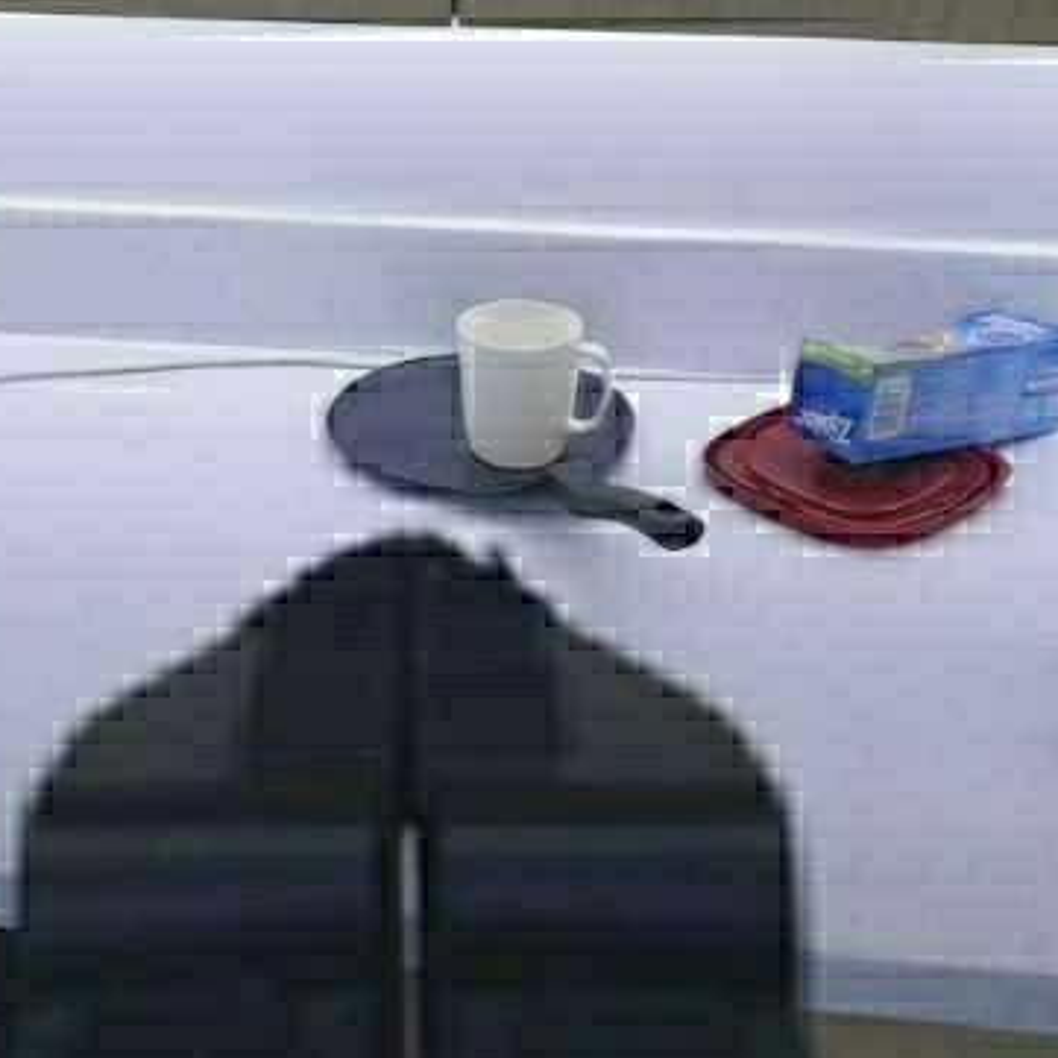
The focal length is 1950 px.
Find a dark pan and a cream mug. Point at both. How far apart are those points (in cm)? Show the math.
Dark pan: at (458, 444), depth ≈ 117.1 cm
Cream mug: at (523, 382), depth ≈ 110.8 cm
Gap in the image plane ≈ 4.9 cm
Depth gap = 117.1 - 110.8 = 6.3 cm
Straight-line distance = √(gap in the image plane² + depth gap²) = √(4.9² + 6.3²) = 8.0 cm
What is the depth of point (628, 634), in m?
0.992
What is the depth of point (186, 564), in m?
1.065
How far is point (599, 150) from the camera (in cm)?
121.2
